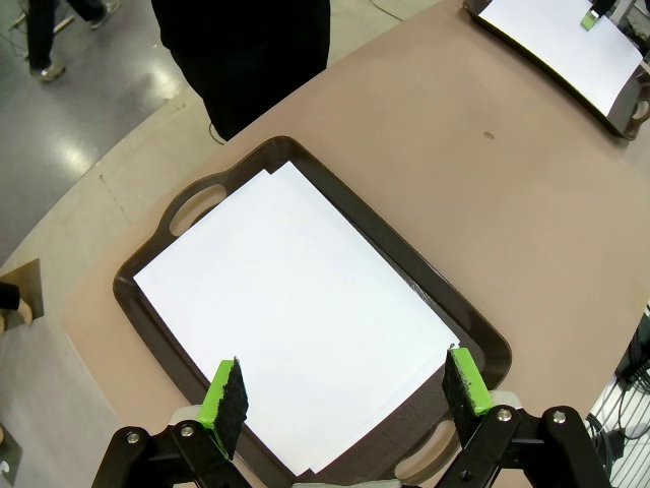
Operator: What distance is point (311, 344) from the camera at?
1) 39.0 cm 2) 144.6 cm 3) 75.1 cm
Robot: 1) 39.0 cm
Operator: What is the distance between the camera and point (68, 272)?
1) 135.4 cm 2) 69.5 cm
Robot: 1) 135.4 cm
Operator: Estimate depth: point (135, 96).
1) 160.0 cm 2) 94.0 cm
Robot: 1) 160.0 cm
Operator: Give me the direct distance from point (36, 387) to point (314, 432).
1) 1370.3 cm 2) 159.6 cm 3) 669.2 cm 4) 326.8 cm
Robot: 2) 159.6 cm
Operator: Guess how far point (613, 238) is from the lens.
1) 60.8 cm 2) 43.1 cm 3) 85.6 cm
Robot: 2) 43.1 cm
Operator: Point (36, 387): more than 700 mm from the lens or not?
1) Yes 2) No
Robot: 1) Yes
